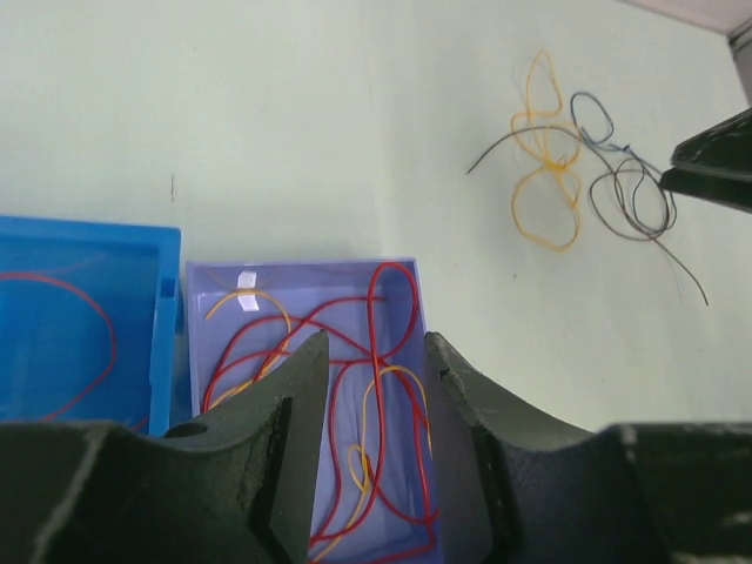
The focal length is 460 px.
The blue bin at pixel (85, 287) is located 25.9 cm from the end effector's fingertips.
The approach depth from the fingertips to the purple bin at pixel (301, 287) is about 16.5 cm.
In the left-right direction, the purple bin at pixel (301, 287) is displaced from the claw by 6.4 cm to the left.
